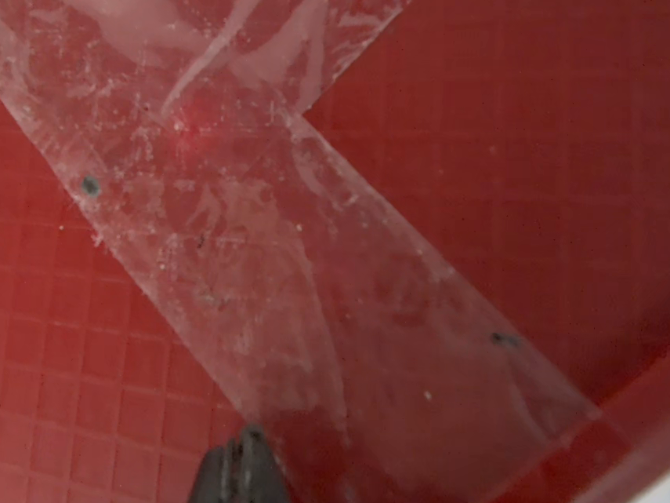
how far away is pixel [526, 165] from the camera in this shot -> roughly 94 mm
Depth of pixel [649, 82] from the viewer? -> roughly 91 mm
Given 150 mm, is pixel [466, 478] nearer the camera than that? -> yes
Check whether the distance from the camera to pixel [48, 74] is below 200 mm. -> yes
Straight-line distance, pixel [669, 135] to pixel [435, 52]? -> roughly 38 mm
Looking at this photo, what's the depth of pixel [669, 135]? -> roughly 90 mm
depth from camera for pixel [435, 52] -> roughly 96 mm
